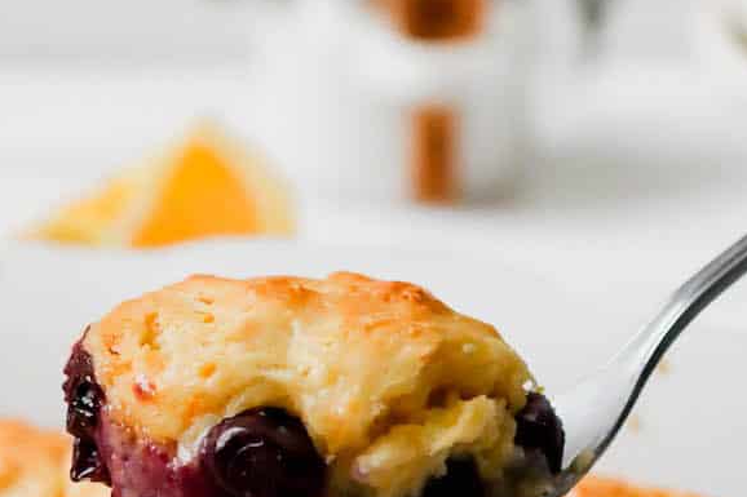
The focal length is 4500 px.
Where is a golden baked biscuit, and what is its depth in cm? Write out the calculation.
Pixel: (295, 434)
Endpoints: (75, 457), (549, 405)
Span in the image = √((549 - 75)² + (457 - 405)²) = 477 px
Real span ≈ 6.4 cm
Distance = focal length × real span / span in the image = 4500 × 6.4 / 477 = 60.4 cm
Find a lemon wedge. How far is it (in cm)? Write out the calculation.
Pixel: (178, 199)
Endpoints: (22, 234), (281, 181)
Span in the image = √((281 - 22)² + (234 - 181)²) = 264 px
Real span ≈ 5.2 cm
Distance = focal length × real span / span in the image = 4500 × 5.2 / 264 = 88.6 cm
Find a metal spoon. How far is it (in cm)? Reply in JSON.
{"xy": [613, 385], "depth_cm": 64.3}
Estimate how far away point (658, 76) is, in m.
1.143
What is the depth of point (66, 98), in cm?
112.2
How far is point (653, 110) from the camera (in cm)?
110.9
